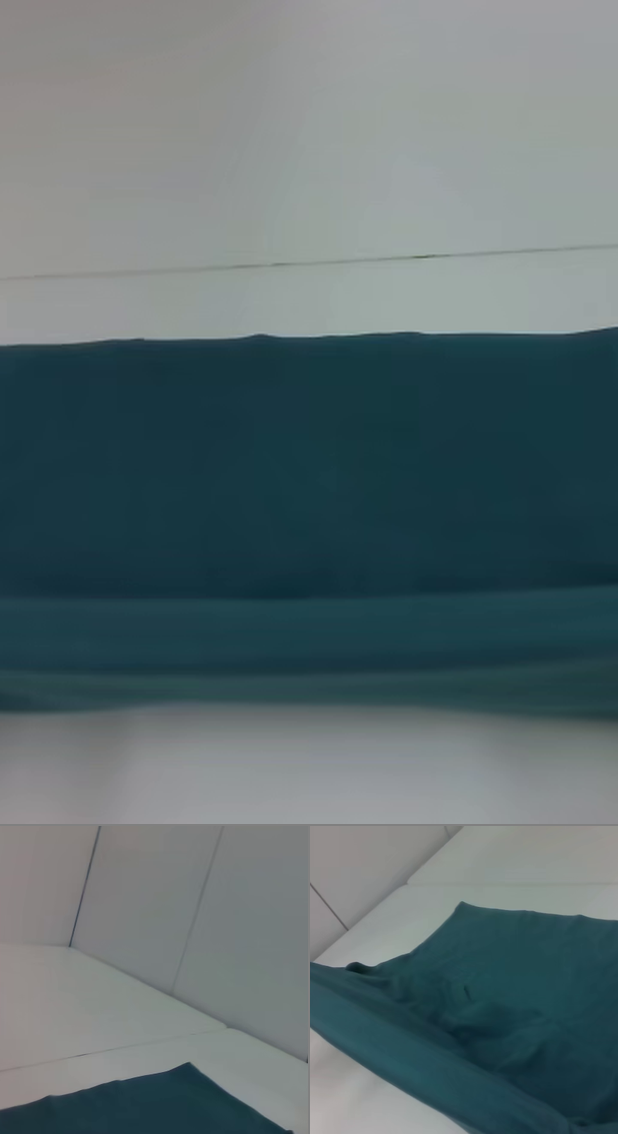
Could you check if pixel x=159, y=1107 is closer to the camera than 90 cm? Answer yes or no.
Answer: Yes
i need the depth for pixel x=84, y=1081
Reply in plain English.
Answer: Seen from the camera, pixel x=84, y=1081 lies at a depth of 61.7 cm.
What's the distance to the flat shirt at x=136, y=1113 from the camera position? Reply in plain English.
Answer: From where the picture was taken, the flat shirt at x=136, y=1113 is about 56.9 cm away.
